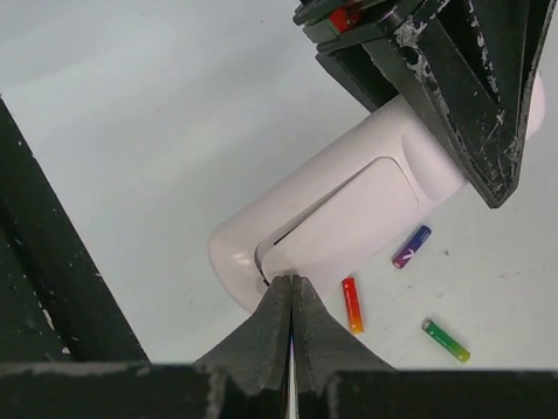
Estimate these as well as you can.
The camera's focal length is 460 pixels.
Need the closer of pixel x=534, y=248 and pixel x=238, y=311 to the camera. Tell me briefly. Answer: Of pixel x=534, y=248 and pixel x=238, y=311, the camera is closer to pixel x=238, y=311.
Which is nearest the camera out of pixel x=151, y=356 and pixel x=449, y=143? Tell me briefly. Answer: In the comparison between pixel x=151, y=356 and pixel x=449, y=143, the closer to the camera is pixel x=449, y=143.
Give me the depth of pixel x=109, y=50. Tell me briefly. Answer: Along the camera's viewing axis, pixel x=109, y=50 is 374 mm out.
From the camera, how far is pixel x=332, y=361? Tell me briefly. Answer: From where the picture was taken, pixel x=332, y=361 is about 79 mm away.
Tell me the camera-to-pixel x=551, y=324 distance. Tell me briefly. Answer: Pixel x=551, y=324 appears at a camera distance of 385 mm.
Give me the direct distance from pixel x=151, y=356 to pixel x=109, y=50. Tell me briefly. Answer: A straight line from pixel x=151, y=356 to pixel x=109, y=50 would be 240 mm long.
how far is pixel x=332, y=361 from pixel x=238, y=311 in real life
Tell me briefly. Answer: The straight-line distance between pixel x=238, y=311 and pixel x=332, y=361 is 266 mm.
